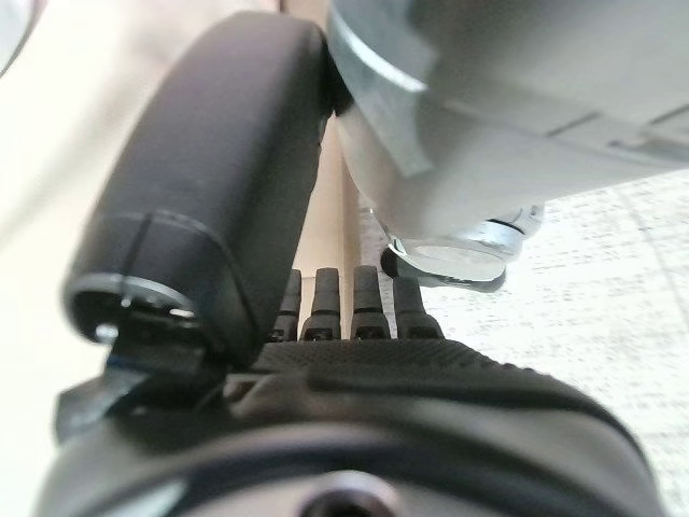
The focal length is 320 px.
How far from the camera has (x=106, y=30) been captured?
10.63 inches

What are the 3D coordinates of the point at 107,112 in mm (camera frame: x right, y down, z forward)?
(-166, -112, 256)

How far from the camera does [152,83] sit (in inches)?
10.73

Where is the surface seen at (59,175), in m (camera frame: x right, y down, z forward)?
(-0.190, -0.059, 0.240)

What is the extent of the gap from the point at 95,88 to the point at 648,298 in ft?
2.235

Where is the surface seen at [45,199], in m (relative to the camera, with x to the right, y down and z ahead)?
(-0.196, -0.040, 0.235)

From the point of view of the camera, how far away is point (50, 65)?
0.860ft

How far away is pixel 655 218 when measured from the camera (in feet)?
1.486

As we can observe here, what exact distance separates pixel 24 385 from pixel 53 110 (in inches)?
7.91

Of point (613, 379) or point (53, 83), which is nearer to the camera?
point (53, 83)

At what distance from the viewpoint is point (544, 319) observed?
1.571 feet

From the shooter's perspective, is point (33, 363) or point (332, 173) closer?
point (33, 363)

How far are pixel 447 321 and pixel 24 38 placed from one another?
59.7cm

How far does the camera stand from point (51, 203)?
23.4 centimetres

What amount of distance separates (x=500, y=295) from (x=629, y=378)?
18.7 cm

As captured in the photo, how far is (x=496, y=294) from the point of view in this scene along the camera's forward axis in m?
0.505

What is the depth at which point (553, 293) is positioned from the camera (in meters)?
0.482

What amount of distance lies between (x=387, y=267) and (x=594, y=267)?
0.293 metres

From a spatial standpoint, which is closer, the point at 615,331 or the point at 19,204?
the point at 19,204

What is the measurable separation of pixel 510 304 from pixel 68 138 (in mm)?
565

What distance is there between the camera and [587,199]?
48.6cm
